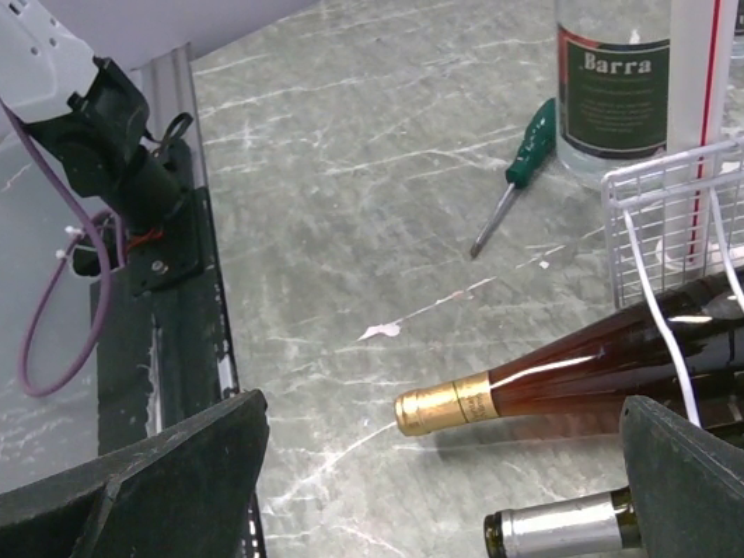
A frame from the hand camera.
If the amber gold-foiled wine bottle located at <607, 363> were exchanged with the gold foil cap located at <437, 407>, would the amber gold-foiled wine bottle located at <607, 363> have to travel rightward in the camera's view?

no

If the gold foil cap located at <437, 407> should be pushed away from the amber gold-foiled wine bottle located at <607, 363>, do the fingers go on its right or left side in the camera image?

right

